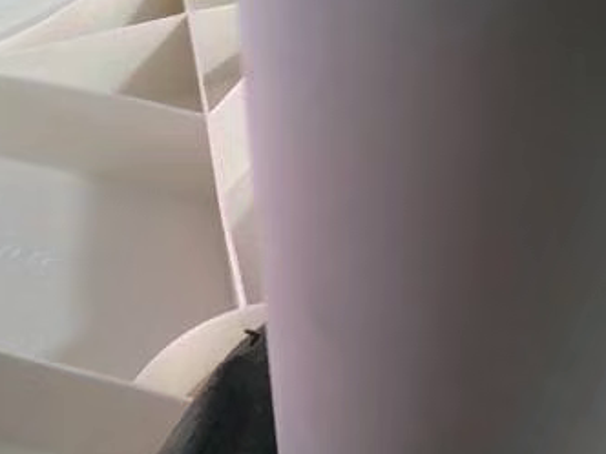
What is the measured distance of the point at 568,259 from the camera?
4.8cm

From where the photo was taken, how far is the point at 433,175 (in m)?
0.050

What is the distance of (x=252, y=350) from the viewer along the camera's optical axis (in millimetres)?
75

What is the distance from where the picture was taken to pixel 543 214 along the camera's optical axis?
0.047 metres

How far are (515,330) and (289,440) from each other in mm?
21

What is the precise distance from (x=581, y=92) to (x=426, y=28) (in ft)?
0.035

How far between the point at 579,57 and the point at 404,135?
1.3 centimetres

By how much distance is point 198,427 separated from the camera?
0.067 metres

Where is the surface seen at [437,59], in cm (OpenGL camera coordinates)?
(0.9, 1.1, -4.7)

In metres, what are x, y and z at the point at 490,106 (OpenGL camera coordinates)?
(0.012, 0.008, -0.046)

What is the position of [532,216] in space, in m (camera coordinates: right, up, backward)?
(0.015, 0.001, -0.048)

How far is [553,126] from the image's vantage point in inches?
1.77

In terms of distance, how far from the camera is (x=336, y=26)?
0.051 metres

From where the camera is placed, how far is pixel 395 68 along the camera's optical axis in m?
0.049

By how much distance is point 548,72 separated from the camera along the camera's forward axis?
0.044 m
